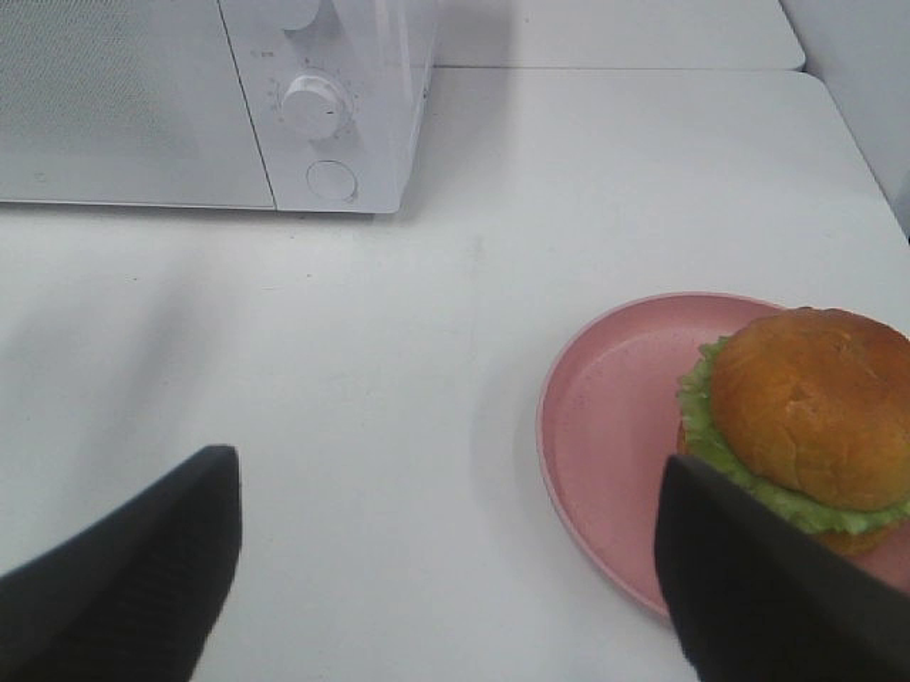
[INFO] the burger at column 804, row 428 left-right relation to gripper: Right.
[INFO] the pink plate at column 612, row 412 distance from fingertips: 291 mm.
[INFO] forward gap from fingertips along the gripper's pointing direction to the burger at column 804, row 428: 128 mm.
